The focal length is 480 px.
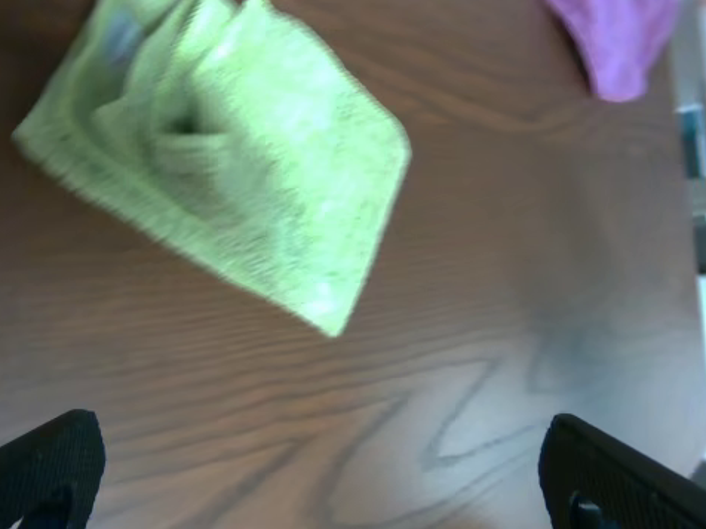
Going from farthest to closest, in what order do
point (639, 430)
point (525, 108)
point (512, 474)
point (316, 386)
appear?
point (639, 430) > point (525, 108) > point (512, 474) > point (316, 386)

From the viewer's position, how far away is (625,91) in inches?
23.20

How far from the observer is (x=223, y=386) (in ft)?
0.709

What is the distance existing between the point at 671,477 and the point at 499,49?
0.416 metres

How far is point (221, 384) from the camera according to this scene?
0.216m

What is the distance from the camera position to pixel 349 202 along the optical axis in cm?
22.8

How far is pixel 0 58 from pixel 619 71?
604mm

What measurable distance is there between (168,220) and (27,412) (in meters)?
0.087

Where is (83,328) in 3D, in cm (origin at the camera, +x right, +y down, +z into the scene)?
(-10.3, 2.4, 17.7)

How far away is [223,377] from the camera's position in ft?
0.710

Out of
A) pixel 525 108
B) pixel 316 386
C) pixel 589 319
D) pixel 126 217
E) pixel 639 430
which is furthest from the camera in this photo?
pixel 639 430

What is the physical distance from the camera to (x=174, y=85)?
6.96 inches

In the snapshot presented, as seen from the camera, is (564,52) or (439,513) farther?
(564,52)

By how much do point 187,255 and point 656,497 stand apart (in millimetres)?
185

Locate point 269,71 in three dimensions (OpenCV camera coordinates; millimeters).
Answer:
(-34, -77, 191)

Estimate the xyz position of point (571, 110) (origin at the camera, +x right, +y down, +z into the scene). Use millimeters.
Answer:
(226, -160, 516)

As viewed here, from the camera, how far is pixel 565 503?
0.293 ft

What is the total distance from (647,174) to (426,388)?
0.534 meters

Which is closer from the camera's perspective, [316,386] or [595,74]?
[316,386]

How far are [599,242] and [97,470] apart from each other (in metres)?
0.552

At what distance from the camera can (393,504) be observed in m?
0.288

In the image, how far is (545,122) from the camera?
47.0 cm

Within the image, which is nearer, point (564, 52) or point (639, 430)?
point (564, 52)
